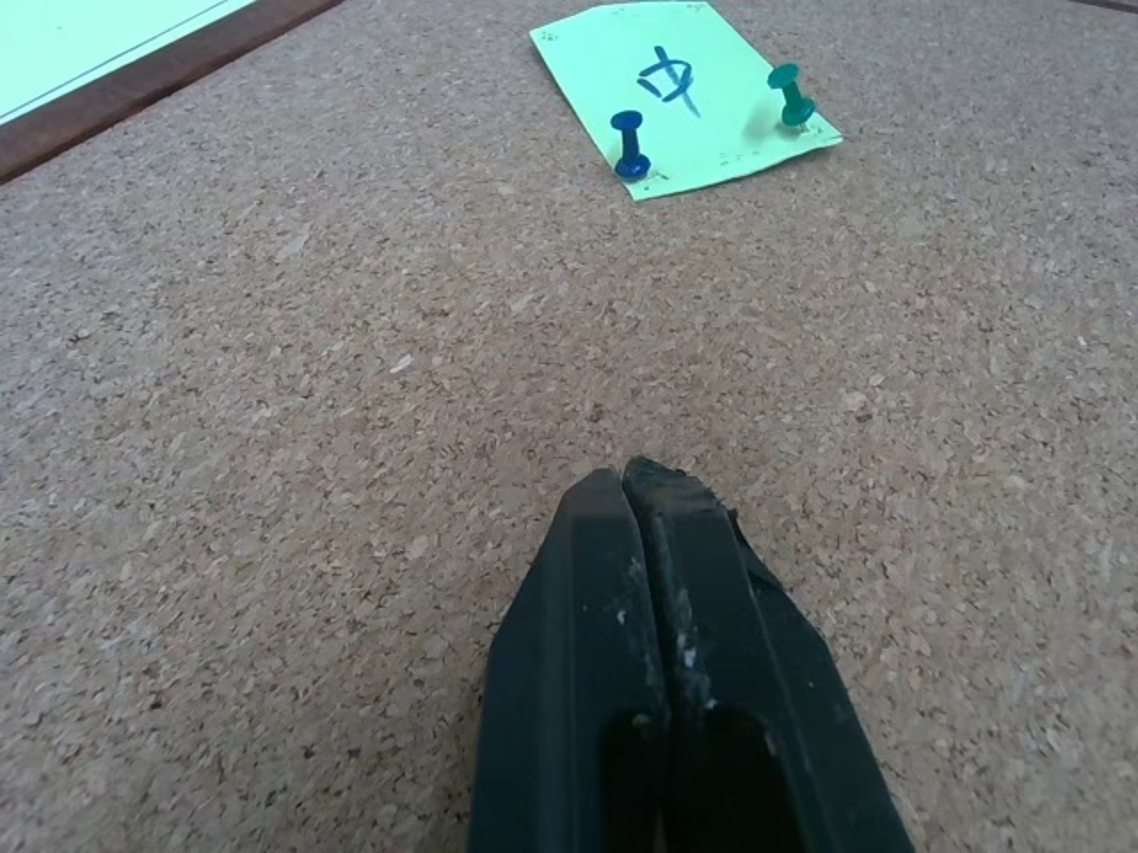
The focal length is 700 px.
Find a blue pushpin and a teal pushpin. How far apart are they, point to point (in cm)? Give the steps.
Blue pushpin: at (628, 144), depth ≈ 15.2 cm
Teal pushpin: at (790, 95), depth ≈ 16.5 cm
Offset in the image plane ≈ 4.4 cm
Depth offset = 16.5 - 15.2 = 1.3 cm
Straight-line distance = √(offset in the image plane² + depth offset²) = √(4.4² + 1.3²) = 4.6 cm
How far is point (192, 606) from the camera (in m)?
0.10
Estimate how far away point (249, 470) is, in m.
0.11
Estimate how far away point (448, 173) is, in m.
0.16
